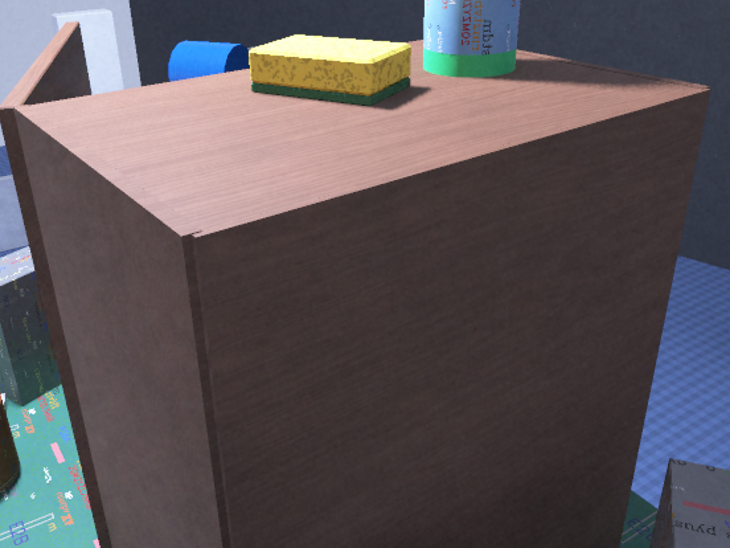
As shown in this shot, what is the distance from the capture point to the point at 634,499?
2.304 feet

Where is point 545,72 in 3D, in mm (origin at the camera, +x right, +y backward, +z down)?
(125, -517, -140)

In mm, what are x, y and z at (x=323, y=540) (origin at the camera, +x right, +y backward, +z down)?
(-22, -396, 141)

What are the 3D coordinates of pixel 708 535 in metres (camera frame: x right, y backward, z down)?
(0.197, -0.436, 0.150)

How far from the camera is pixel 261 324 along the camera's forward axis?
316mm

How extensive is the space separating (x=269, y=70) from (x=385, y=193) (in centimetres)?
17.6

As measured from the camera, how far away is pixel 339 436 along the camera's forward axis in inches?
14.68

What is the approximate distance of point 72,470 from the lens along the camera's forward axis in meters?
0.738

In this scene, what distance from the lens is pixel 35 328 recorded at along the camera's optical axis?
0.816m

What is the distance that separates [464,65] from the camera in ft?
1.648

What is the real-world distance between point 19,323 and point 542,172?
62.7 centimetres

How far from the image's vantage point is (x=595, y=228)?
44.6cm

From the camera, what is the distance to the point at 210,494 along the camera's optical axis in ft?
1.137

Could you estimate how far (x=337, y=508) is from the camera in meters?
0.394
